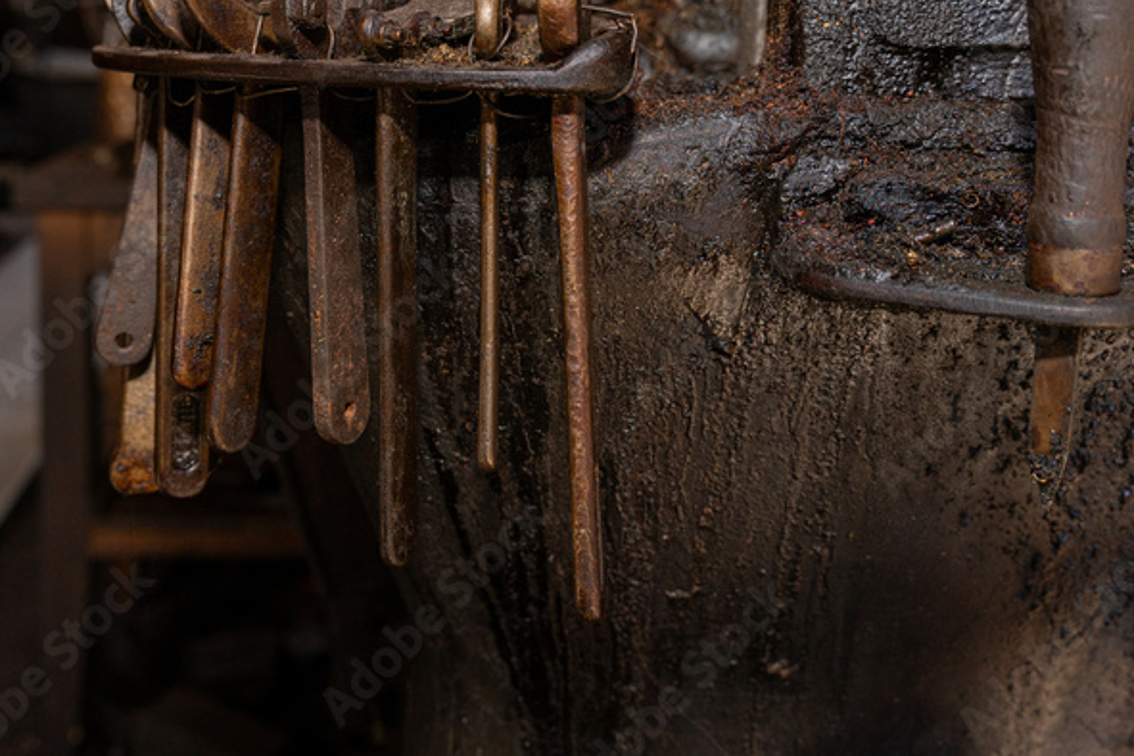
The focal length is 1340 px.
What is the distance between the camera and the rusty metal bracket seen at (x=413, y=77)?
57.8 centimeters.
Estimate how far the rusty metal bracket seen at (x=413, y=77) lies from the rusty metal tool seen at (x=570, y=233) in the physical scene.
9.9 centimeters.
Any idea how far the point at (x=776, y=622) is from the point at (x=532, y=269)?
25.0 centimeters.
Which lies at a shorter distance from the camera: the point at (x=693, y=501) or the rusty metal tool seen at (x=570, y=233)?
The rusty metal tool seen at (x=570, y=233).
From where this photo was taken, how far away is the point at (x=774, y=307)?
65.9 centimeters.
The point at (x=776, y=622) — depth?
74.4 centimeters.
